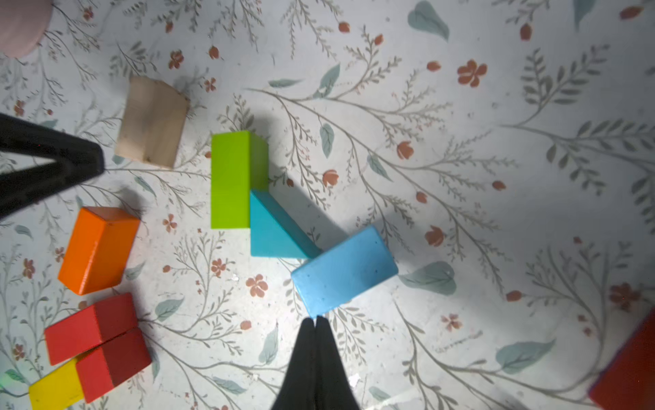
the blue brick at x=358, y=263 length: 0.056 meters
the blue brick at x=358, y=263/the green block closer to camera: the blue brick
